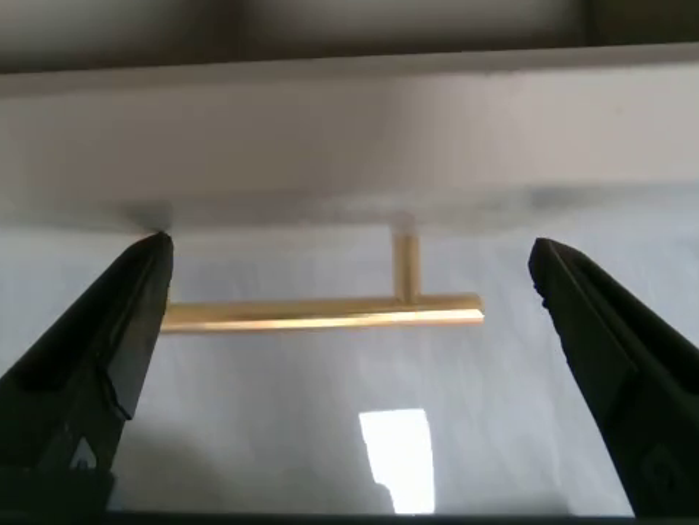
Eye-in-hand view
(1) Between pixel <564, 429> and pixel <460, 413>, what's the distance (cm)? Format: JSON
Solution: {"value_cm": 5.9}
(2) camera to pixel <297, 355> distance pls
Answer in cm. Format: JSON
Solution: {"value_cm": 26.6}
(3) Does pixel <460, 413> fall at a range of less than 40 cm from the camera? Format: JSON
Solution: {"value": true}
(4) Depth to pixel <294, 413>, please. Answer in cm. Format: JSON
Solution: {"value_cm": 26.6}
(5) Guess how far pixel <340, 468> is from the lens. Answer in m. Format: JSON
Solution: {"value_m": 0.268}
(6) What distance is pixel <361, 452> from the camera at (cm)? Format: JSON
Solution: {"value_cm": 26.8}
